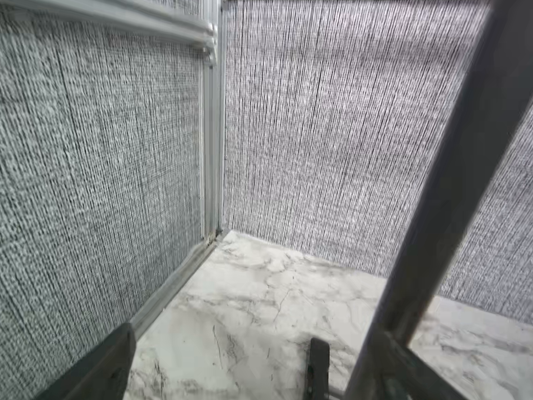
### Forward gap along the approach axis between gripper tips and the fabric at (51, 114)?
about 194 millimetres

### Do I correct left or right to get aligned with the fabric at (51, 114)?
left

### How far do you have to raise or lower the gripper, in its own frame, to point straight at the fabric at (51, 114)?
53 millimetres up

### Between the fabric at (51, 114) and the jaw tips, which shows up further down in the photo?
the jaw tips

